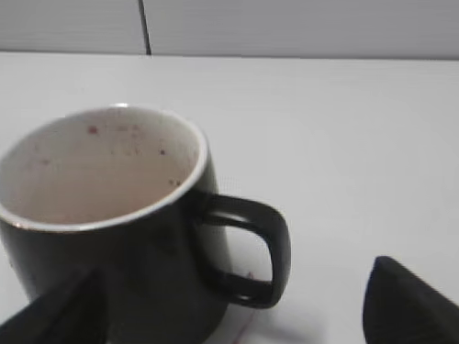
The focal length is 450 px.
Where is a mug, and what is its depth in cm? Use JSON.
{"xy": [106, 192], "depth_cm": 21.8}
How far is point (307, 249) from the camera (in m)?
0.247
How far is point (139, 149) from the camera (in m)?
0.209
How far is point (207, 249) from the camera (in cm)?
17.4
